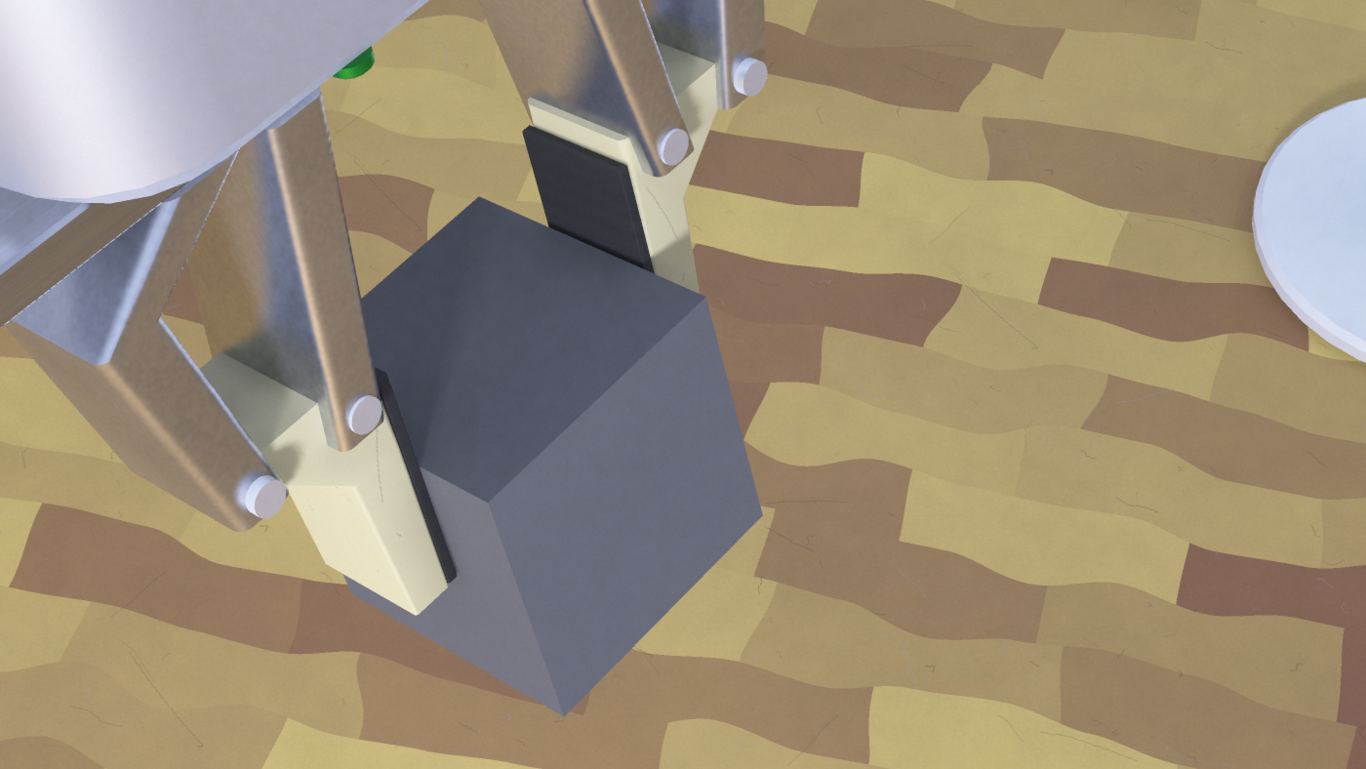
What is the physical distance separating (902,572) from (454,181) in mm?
193

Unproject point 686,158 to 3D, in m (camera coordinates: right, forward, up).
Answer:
(0.000, 0.346, 0.028)

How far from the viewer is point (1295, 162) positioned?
842 mm

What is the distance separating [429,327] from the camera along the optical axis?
346 mm

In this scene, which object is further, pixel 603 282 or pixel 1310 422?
pixel 1310 422

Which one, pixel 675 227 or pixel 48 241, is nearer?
pixel 48 241

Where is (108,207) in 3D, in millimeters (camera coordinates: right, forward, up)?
(-56, 277, 17)

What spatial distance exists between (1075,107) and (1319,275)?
0.099 m

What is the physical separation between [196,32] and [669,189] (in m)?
0.096

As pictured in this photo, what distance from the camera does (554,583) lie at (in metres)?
0.338

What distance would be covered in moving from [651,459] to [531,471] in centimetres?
2.2

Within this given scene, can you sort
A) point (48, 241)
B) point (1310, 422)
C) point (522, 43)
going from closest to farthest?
point (48, 241), point (522, 43), point (1310, 422)

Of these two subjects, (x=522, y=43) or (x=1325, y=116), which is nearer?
(x=522, y=43)

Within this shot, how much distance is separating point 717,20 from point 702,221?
49.8 centimetres

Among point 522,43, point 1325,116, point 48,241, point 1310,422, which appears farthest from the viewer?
point 1325,116

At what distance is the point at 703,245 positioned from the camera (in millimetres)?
832

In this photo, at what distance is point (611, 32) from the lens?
0.323 m

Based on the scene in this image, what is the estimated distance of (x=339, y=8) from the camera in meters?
0.274

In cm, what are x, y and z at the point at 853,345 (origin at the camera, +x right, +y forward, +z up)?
(4.9, 80.8, 1.1)

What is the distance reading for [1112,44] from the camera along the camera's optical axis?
2.906 ft

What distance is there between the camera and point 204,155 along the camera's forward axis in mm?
268

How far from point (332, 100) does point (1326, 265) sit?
0.998 feet

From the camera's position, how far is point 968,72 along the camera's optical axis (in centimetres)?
87.8
